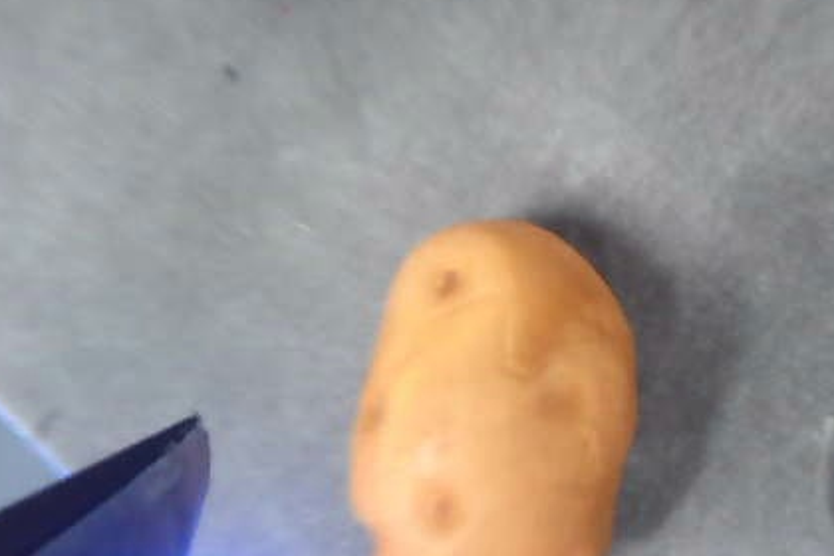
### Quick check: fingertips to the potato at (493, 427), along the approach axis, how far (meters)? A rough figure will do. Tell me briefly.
0.04 metres from the fingertips.

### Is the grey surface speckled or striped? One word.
Speckled

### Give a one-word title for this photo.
Potato

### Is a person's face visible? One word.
No

